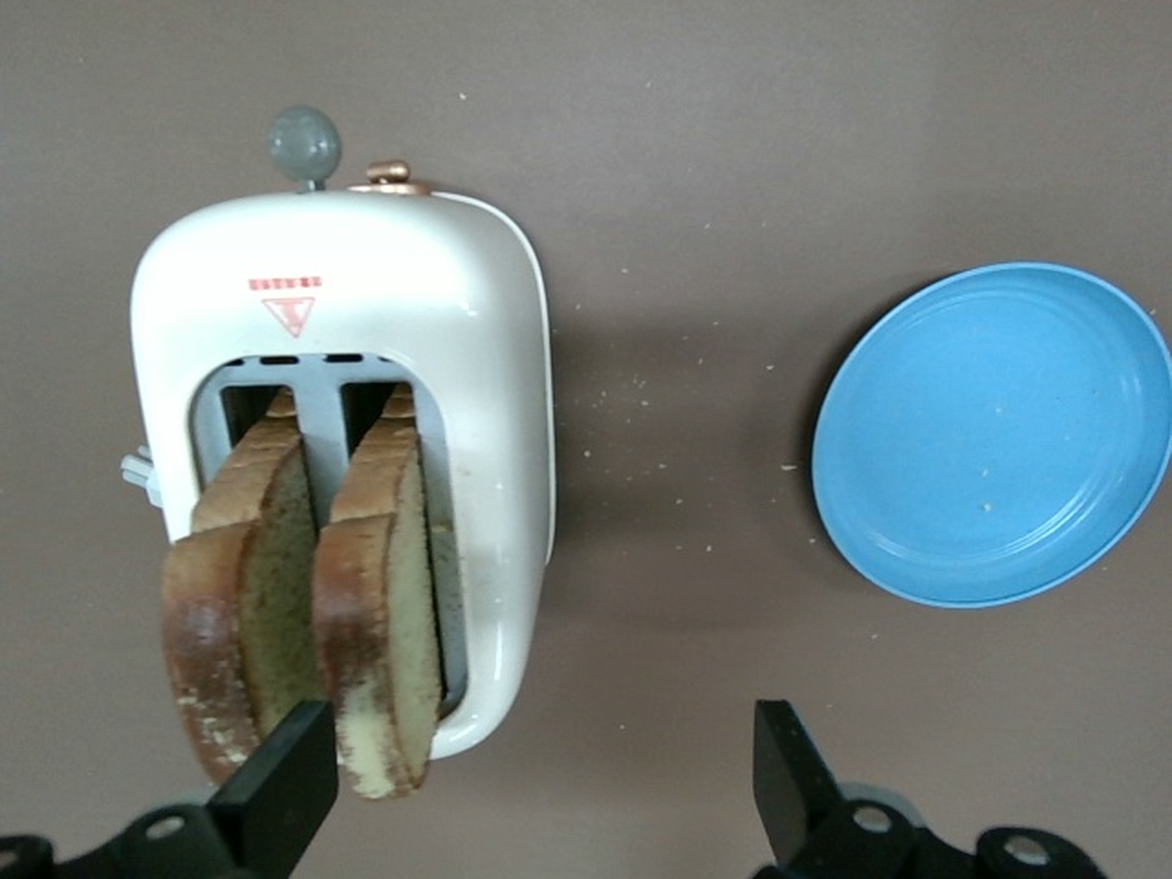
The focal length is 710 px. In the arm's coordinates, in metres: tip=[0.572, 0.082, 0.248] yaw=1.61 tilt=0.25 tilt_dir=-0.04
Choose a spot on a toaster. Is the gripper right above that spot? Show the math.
Toaster: pixel (467, 367)
Where the gripper would land: (581, 410)
Offset right in the image ≈ -0.031 m
Offset up in the image ≈ 0.061 m
Image right, in the arm's axes = (cos(yaw), sin(yaw)) = (cos(1.61), sin(1.61)) = (-0.039, 0.999)
Image up, in the arm's axes = (-sin(yaw), cos(yaw)) = (-0.999, -0.039)
Move = offset right * image right + offset up * image up = -0.031 * (-0.039, 0.999) + 0.061 * (-0.999, -0.039) = (-0.060, -0.033) m
Goal = tip + move = (0.572, 0.082) + (-0.060, -0.033) = (0.512, 0.049) m
Distance to move = sqrt((-0.060)^2 + (-0.033)^2) = 0.068 m
Lined up (within 0.02 m)? 0.068 >= 0.02, so no
